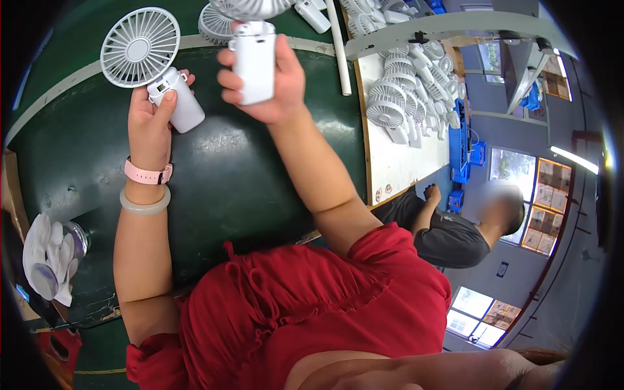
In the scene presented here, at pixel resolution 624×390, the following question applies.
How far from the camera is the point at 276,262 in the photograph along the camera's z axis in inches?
9.07

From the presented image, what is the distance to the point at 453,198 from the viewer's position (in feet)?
9.575

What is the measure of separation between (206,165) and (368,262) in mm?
267

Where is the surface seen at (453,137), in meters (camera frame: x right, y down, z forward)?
(0.778, -0.336, 0.803)

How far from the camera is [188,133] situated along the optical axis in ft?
0.837

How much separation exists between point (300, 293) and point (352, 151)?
1.149 feet

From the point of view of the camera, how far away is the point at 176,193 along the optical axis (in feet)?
0.841

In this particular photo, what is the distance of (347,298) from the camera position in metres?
0.195

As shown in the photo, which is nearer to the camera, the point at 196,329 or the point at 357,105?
the point at 196,329

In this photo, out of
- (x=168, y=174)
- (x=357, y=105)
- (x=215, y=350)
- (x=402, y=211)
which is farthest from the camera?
(x=402, y=211)

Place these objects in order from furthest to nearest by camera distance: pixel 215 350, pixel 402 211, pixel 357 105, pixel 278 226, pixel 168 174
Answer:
pixel 402 211 > pixel 357 105 > pixel 278 226 > pixel 168 174 > pixel 215 350

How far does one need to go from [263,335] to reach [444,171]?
3.426 m

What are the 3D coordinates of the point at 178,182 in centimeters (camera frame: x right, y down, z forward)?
(-19.0, -2.9, 25.6)

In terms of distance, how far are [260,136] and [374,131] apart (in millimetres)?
278

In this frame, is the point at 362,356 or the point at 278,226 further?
the point at 278,226

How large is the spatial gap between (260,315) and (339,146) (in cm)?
36.5

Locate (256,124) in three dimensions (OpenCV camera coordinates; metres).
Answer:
(-0.081, -0.128, 0.307)

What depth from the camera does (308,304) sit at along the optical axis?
19.2cm

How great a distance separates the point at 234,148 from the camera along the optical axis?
0.297m

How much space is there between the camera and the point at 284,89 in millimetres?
210

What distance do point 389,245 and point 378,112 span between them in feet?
0.955

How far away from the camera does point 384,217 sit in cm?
81.4

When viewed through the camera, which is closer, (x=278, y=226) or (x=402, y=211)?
(x=278, y=226)
